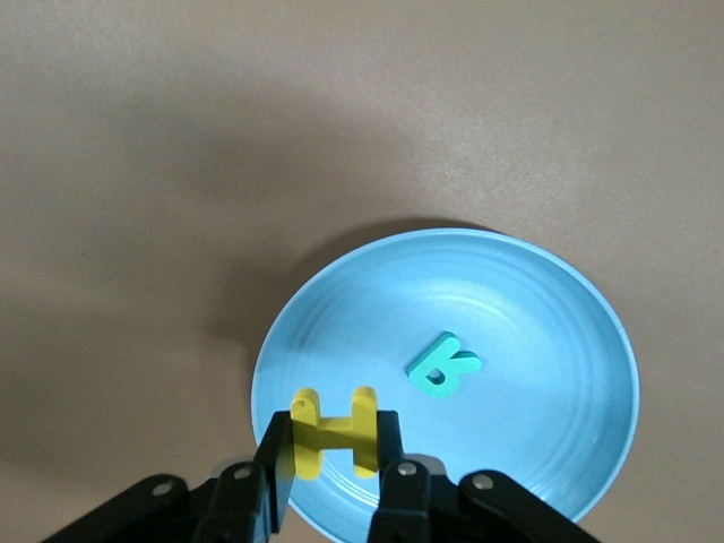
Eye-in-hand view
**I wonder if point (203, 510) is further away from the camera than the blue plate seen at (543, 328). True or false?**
False.

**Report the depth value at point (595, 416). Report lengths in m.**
0.235

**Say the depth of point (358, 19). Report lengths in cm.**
20.1

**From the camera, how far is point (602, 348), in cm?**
22.2

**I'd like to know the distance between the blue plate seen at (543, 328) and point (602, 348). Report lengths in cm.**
3.0

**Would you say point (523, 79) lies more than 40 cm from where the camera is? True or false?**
False.

